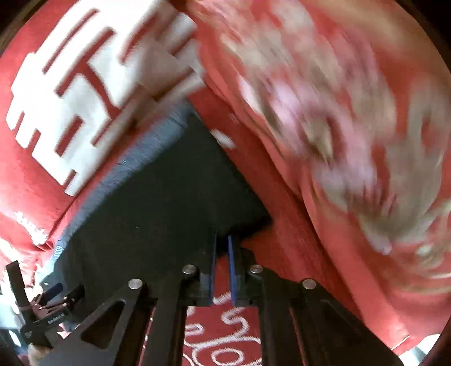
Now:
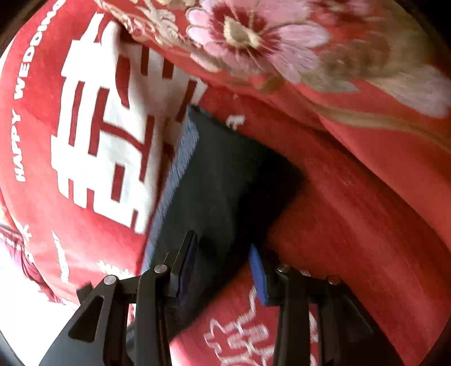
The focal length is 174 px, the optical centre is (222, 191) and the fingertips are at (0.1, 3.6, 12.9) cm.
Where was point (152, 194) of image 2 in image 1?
[97, 164]
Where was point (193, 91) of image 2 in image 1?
[185, 80]
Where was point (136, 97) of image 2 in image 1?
[136, 58]
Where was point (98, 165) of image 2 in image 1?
[57, 108]
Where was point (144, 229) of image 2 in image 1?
[75, 194]
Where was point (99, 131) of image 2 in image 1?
[79, 72]
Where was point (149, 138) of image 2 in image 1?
[123, 106]
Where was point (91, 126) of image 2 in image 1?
[73, 62]
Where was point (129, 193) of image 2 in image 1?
[75, 152]
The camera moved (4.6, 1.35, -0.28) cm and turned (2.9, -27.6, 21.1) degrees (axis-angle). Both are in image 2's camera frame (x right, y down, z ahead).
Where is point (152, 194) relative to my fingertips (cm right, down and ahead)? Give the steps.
In image 1: (97, 164)
Lens distortion: too large to triangulate
Depth by eye ≈ 27.6 cm
Right of the camera ≈ -11.7 cm
Down from the camera ≈ 0.7 cm
From the fingertips = (right, down, depth) − fingertips = (-11.7, 0.7, 27.6) − (0.1, 3.6, 12.9) = (-11.8, -2.9, 14.7) cm
Would closing now pinch that exact spot? no
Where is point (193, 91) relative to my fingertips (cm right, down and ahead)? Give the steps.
In image 1: (185, 80)
Lens distortion: too large to triangulate
Depth by eye ≈ 25.2 cm
Right of the camera ≈ -4.7 cm
Down from the camera ≈ -16.6 cm
From the fingertips = (right, down, depth) − fingertips = (-4.7, -16.6, 25.2) − (0.1, 3.6, 12.9) = (-4.8, -20.2, 12.3) cm
Would closing now pinch that exact spot? no
